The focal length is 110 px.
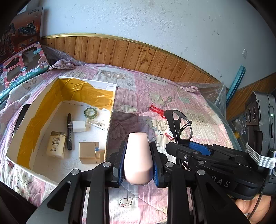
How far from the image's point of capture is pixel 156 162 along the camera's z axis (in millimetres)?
79

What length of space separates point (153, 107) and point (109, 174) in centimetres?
44.3

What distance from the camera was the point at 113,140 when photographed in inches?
12.70

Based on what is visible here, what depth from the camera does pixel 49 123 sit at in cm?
26.8

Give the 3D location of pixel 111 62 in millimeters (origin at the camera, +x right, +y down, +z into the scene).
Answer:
(-182, -377, 647)

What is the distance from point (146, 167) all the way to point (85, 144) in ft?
0.70

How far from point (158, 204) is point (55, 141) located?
1.091ft

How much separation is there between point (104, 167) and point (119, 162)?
1.2 centimetres

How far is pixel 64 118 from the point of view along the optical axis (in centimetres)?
30.8

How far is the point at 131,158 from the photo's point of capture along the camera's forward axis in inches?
3.14

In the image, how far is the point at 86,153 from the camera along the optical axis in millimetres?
222

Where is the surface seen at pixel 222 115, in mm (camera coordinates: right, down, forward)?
(795, -12, 771)

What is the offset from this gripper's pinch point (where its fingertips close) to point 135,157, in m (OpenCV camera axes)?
(-0.001, -0.002, -0.050)

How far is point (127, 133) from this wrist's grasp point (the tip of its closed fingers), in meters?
0.23

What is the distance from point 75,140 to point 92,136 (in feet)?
0.18

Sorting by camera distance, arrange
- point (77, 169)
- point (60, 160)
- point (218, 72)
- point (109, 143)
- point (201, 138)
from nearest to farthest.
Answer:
point (77, 169)
point (60, 160)
point (109, 143)
point (201, 138)
point (218, 72)

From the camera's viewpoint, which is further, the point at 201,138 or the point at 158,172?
the point at 201,138

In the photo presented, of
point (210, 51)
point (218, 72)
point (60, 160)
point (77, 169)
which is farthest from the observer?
point (218, 72)

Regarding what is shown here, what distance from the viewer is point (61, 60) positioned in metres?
0.48

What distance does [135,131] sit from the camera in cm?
37.1

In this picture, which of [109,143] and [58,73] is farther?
[58,73]

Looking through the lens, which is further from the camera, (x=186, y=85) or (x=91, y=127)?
(x=186, y=85)

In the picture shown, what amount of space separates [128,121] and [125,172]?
32.7 centimetres

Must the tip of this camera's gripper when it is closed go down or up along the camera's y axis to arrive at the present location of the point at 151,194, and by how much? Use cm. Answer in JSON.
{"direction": "down", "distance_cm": 17.7}

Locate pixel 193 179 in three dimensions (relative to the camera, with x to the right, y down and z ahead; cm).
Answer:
(4.1, 4.6, 6.0)

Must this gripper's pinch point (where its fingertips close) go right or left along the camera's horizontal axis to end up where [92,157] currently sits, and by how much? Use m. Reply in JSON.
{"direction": "left", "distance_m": 0.107}

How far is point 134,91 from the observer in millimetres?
549
